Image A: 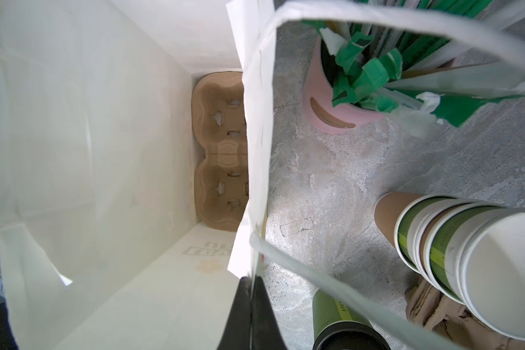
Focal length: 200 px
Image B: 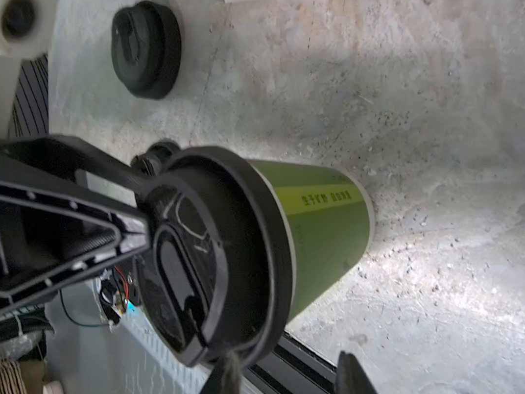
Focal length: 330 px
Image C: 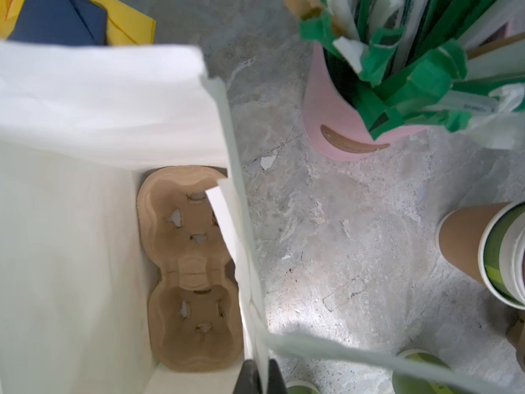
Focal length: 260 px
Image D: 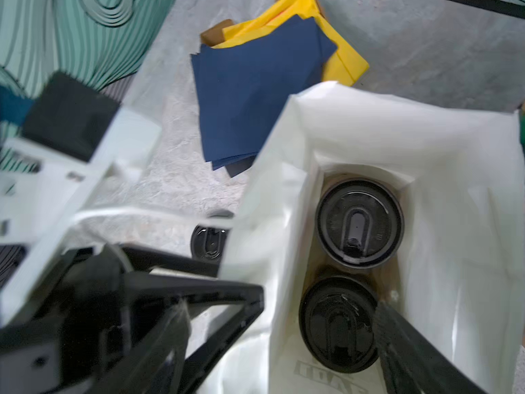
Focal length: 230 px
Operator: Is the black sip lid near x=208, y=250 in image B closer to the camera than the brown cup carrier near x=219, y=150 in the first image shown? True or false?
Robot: True
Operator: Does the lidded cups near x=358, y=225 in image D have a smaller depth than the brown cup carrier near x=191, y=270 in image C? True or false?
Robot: True
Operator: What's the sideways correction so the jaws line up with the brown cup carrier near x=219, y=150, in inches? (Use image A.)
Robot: Left 1.7 inches
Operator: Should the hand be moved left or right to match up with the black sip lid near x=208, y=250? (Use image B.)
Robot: Left
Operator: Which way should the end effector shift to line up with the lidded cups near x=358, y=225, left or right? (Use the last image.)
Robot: Right
